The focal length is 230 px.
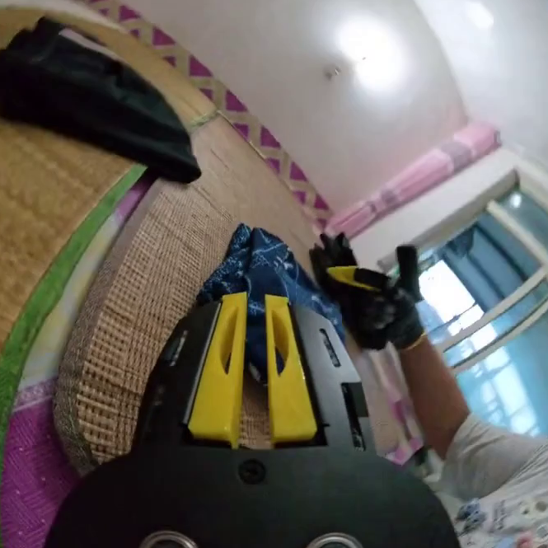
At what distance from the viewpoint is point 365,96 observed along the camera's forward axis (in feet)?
5.39

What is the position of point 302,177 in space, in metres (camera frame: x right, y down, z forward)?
(0.275, -0.931, 2.146)

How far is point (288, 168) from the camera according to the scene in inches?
81.66

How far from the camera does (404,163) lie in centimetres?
201.8

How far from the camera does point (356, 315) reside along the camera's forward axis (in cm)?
79.9

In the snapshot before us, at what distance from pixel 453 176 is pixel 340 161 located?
116.7 centimetres

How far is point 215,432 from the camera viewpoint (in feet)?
0.18

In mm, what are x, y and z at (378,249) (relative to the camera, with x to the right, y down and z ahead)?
(955, -236, 2011)

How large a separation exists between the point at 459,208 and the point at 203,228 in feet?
7.34

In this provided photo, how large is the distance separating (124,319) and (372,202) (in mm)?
2307

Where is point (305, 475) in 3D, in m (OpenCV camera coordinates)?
(0.008, 0.047, 0.042)

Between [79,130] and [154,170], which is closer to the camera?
[79,130]

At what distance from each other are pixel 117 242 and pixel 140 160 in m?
0.18

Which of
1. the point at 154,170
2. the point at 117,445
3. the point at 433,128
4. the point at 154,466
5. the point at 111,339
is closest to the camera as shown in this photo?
the point at 154,466

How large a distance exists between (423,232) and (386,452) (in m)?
1.87

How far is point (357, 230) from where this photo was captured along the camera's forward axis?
223.0 centimetres

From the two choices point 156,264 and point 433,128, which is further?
point 433,128

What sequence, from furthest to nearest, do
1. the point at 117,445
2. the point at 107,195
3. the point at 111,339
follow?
the point at 107,195 > the point at 111,339 > the point at 117,445

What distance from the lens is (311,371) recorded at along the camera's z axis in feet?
0.26

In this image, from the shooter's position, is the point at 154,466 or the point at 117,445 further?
the point at 117,445

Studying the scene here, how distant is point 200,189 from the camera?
467 millimetres

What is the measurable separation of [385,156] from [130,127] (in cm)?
235.1

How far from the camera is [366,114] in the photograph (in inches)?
69.06
